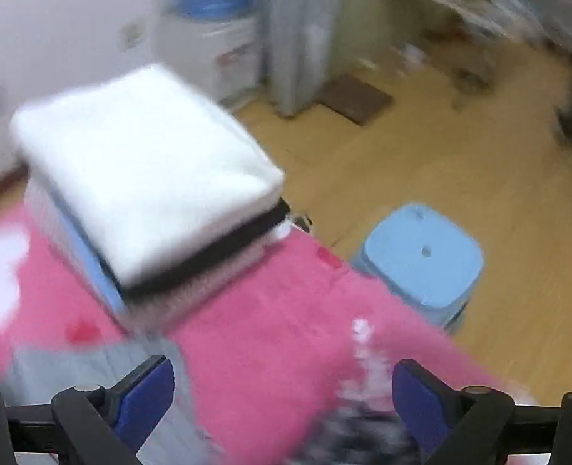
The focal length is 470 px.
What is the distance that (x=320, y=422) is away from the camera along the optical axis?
46.6 centimetres

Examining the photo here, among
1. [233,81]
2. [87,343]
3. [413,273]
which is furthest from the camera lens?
[233,81]

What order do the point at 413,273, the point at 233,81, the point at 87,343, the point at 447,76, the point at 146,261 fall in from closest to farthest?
the point at 146,261 → the point at 87,343 → the point at 413,273 → the point at 233,81 → the point at 447,76

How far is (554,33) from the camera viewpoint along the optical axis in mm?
2260

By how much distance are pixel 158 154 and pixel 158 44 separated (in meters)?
1.200

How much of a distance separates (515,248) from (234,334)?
1089 mm

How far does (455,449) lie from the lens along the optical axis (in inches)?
2.83

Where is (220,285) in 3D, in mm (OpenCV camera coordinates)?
(-80, 64, 568)

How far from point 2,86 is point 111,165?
3.267ft

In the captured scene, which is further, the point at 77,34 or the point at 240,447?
the point at 77,34

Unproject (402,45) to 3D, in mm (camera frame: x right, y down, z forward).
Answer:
(515, -835, 1921)

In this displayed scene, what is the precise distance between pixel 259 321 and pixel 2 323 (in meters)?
0.333

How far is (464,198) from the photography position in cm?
142.6

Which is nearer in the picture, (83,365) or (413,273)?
(83,365)

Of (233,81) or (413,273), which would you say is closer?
(413,273)

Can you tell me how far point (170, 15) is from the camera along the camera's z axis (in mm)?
1358

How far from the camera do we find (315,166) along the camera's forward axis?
146.2 centimetres

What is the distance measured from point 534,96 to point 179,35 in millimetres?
1608

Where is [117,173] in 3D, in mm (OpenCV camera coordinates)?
(-156, -56, 414)

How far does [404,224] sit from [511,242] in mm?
555

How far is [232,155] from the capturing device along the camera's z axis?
1.533 feet

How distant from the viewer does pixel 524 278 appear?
1.238 metres

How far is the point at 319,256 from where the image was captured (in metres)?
0.621
